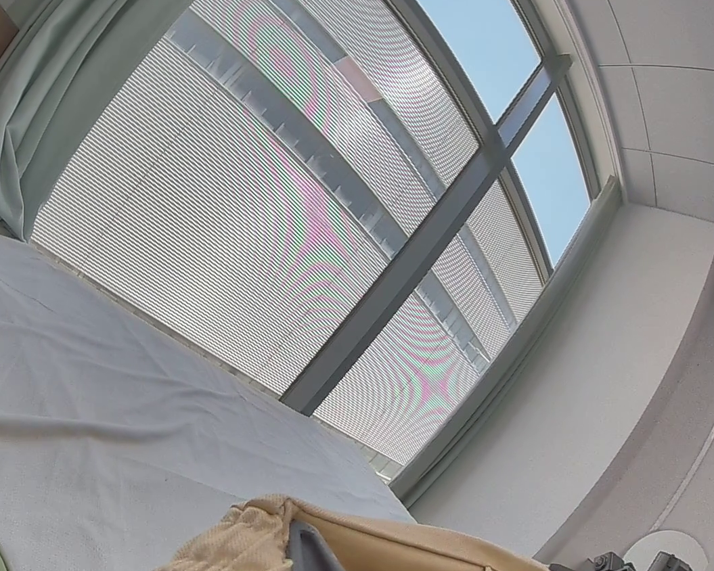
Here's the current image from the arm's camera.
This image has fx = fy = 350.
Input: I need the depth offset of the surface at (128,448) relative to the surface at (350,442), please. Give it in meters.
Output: -1.24 m
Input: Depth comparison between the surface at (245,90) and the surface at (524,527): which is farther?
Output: the surface at (524,527)
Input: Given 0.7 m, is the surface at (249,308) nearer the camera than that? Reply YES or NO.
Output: NO
